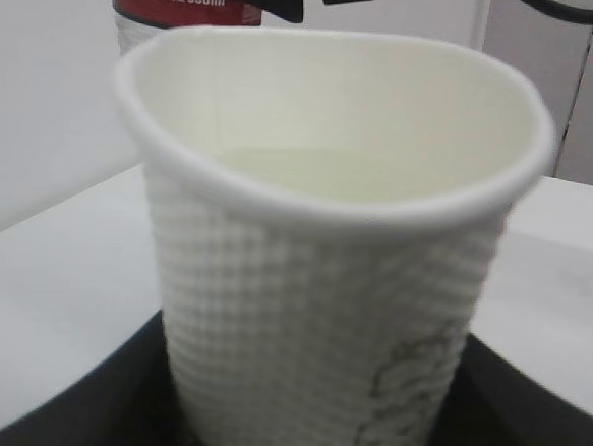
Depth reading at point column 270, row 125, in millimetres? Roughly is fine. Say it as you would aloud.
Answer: One hundred twenty-one millimetres.
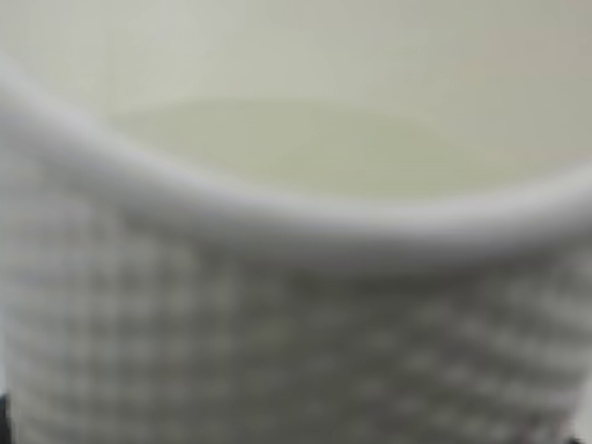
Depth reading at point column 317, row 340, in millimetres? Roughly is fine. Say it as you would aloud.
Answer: Sixty-one millimetres.
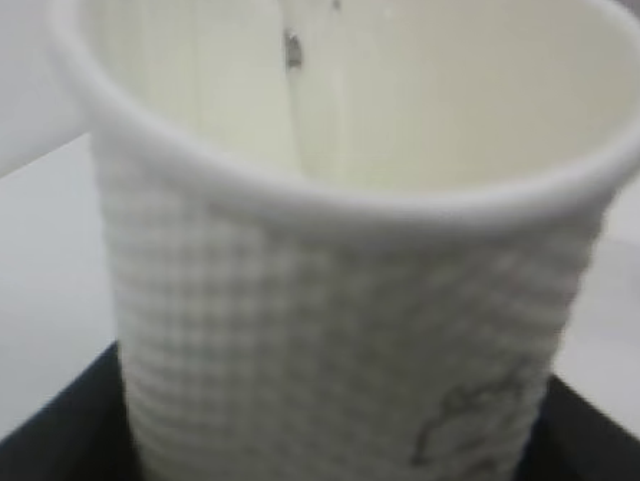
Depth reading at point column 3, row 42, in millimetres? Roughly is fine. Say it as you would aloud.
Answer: Five hundred seventy-four millimetres.
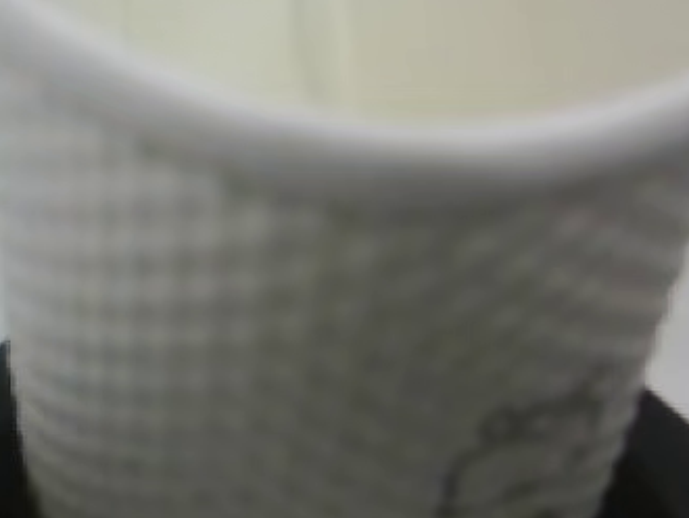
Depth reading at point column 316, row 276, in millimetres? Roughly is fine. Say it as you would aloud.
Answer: Sixty-three millimetres.
